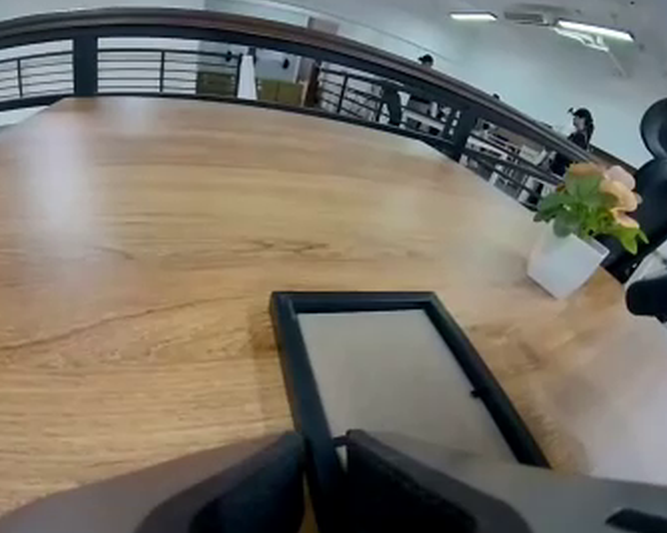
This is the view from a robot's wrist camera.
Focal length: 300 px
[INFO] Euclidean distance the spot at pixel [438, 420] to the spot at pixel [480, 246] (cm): 25.9
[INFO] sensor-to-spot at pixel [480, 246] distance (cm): 33.6
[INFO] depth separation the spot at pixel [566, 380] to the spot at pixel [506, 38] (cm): 404.3
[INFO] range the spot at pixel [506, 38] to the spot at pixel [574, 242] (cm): 626.1
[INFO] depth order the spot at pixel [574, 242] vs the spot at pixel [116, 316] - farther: spot at pixel [574, 242]
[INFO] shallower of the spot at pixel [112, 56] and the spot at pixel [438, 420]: spot at pixel [438, 420]
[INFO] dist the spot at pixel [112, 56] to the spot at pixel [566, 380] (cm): 638.6
